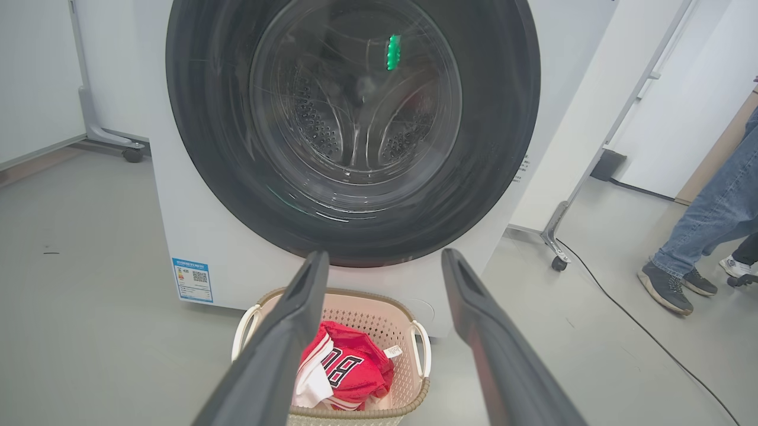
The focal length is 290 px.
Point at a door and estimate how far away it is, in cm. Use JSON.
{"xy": [492, 148], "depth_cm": 38.0}
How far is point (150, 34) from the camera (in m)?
0.322
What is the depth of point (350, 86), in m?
0.398
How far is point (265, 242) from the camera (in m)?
0.505
